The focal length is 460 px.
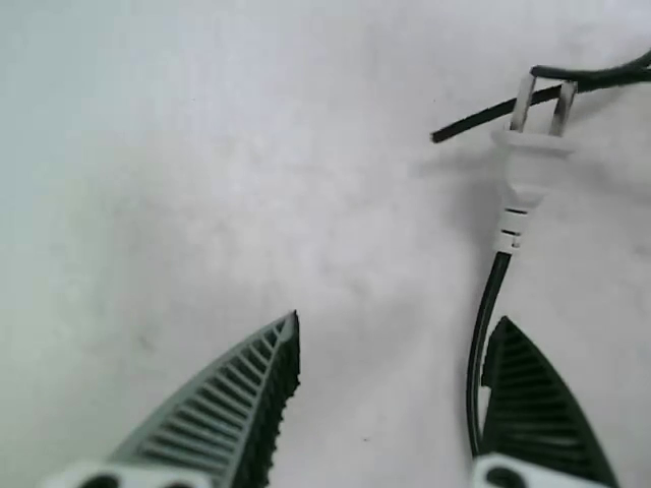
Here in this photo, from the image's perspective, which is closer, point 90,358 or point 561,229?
point 561,229

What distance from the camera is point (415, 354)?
0.513 ft

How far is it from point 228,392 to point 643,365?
0.411 ft

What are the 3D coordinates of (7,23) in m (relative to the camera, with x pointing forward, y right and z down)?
(0.233, -0.163, -0.113)

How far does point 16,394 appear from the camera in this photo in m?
0.191

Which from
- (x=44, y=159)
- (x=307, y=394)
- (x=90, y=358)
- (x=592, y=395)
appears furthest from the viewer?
(x=44, y=159)

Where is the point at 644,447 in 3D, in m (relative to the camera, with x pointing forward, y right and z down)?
(0.136, 0.095, 0.061)

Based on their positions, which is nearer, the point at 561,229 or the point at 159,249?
the point at 561,229

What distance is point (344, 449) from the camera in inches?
6.15

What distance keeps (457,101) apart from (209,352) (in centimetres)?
13.2

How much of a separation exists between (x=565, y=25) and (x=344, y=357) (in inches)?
5.64

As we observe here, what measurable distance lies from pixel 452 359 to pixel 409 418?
0.024m

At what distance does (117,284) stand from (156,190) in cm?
4.2

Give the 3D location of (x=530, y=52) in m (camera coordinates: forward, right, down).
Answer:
(0.168, 0.074, -0.070)

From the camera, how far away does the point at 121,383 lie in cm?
18.1

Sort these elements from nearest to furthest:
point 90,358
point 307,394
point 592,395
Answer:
point 592,395, point 307,394, point 90,358

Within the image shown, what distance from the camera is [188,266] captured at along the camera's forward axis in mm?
183

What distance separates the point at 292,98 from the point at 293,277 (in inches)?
2.89

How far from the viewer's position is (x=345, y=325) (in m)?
0.164

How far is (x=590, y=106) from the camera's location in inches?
6.25

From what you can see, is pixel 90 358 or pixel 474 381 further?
pixel 90 358

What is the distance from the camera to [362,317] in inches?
6.42

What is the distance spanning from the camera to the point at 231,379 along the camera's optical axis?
99 mm
